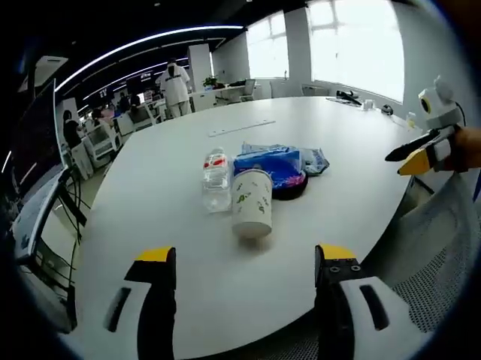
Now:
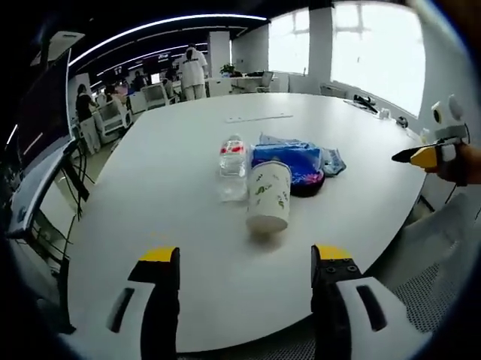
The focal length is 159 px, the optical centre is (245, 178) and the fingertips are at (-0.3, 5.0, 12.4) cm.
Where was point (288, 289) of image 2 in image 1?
[280, 290]
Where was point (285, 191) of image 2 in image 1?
[265, 197]
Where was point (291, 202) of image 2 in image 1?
[273, 206]
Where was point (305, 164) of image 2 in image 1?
[286, 168]
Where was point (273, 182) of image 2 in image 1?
[253, 189]
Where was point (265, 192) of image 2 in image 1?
[245, 200]
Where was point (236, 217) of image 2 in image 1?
[223, 226]
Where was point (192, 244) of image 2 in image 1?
[185, 255]
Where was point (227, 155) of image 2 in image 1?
[210, 168]
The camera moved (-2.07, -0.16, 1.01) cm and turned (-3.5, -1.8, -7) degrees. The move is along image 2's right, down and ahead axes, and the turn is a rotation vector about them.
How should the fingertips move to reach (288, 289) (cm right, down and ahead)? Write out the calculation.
Same point in image 1: (280, 290)
Lens distortion: too large to triangulate
Estimated depth ≈ 15.0 cm
Right of the camera ≈ 5.1 cm
Down from the camera ≈ 13.2 cm
Offset = (right, down, depth) - fingertips = (5.1, 13.2, 15.0) - (-0.3, 5.0, 12.4) = (5.4, 8.2, 2.6) cm
Between the fingers? no
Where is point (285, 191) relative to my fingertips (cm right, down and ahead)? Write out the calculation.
Same point in image 1: (265, 197)
Lens distortion: small
Without the rotation = (265, 197) rotated by (3.5, 1.8, 7) degrees = (268, 190)
Disparity in x = 268 - 285 = -17 px
Pixels from centre = 268 - 245 = 23 px
Depth = (focal length · move right - pixels from centre · move ahead) / disparity = (159 · (-2.07) - 23 · 1.01) / (-17) = (-329.13 - 23.23) / (-17) = -352.36 / (-17) = 20.7 cm
Right of the camera = (x - centre x) · depth / focal length = (285 - 245) · 20.7 / 159 = 5.2 cm
Down from the camera = (y - centre y) · depth / focal length = (191 - 178) · 20.7 / 159 = 1.7 cm
Offset = (right, down, depth) - fingertips = (5.2, 1.7, 20.7) - (-0.3, 5.0, 12.4) = (5.5, -3.3, 8.3) cm
Between the fingers? no
